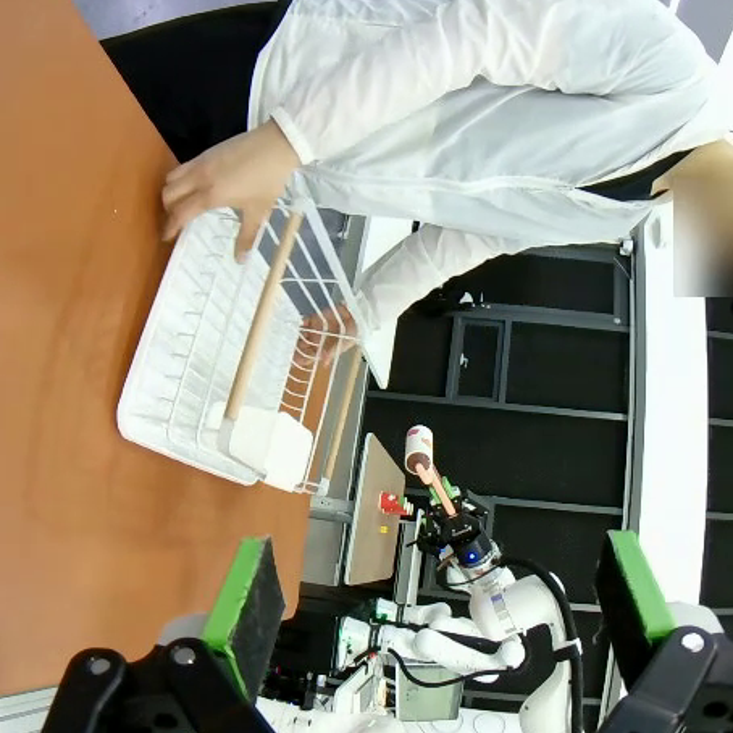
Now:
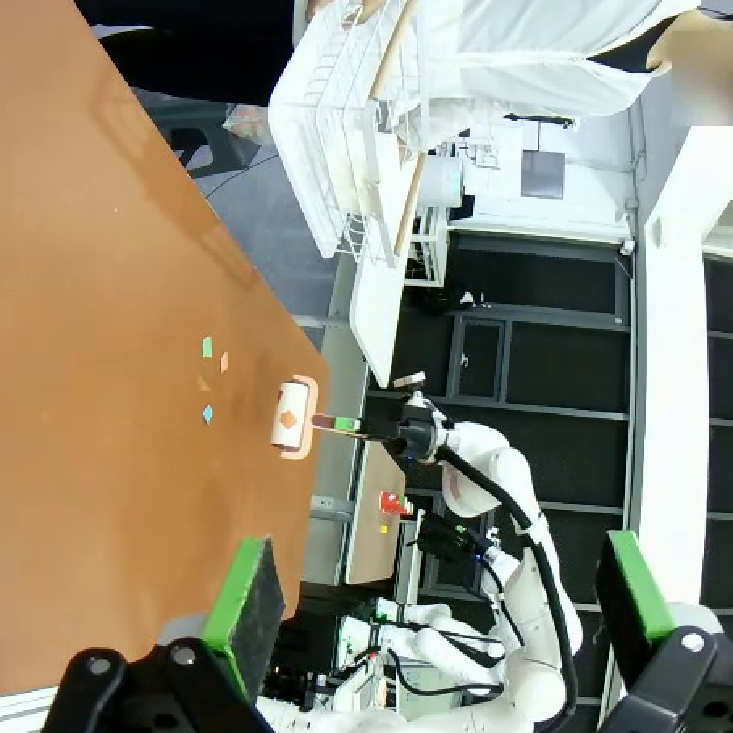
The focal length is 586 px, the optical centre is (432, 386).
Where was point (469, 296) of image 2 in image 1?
[468, 296]
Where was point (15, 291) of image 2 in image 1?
[14, 294]
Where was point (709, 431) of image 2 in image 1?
[709, 432]
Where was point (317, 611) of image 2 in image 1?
[316, 611]
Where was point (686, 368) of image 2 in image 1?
[686, 369]
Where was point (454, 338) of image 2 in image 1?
[453, 339]
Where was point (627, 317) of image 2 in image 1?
[626, 317]
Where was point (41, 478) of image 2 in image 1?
[40, 480]
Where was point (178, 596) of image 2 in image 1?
[177, 597]
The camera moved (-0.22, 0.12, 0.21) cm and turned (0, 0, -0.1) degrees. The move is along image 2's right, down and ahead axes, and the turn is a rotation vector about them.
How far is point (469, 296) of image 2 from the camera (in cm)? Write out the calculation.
In image 1: (468, 296)
Lens distortion: small
With the camera's turn undone = (468, 296) rotated by (0, 0, 0.1) degrees = (468, 296)
Disparity in x = 468 − 469 = -1 px, too small to triangulate
Depth by eye ≈ 364.3 cm
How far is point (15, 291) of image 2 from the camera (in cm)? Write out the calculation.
In image 1: (14, 294)
Lens distortion: too large to triangulate
Depth by eye ≈ 39.1 cm
